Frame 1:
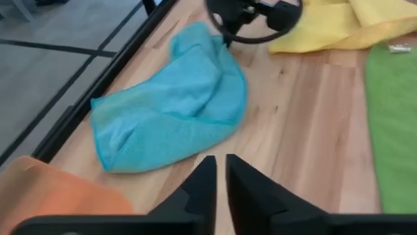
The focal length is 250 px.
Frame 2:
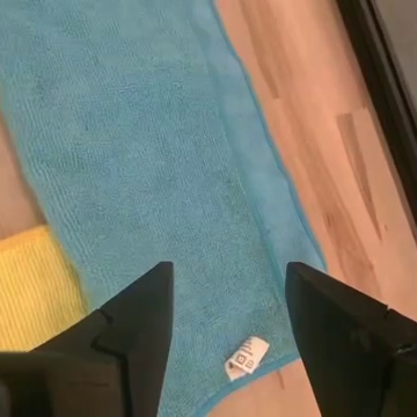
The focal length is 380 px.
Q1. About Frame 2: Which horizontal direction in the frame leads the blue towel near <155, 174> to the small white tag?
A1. right

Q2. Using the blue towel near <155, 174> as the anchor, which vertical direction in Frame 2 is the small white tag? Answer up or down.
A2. down

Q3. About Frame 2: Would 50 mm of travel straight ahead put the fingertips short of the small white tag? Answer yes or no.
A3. yes

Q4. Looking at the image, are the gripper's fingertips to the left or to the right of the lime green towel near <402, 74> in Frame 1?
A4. left

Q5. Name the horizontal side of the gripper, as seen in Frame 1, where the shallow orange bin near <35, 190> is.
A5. left

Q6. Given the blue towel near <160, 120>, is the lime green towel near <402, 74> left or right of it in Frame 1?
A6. right

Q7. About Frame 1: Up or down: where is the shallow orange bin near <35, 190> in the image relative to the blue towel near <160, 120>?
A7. down

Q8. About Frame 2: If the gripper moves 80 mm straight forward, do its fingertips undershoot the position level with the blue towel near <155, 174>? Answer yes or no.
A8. yes

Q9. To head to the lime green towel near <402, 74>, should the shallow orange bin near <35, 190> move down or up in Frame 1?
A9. up

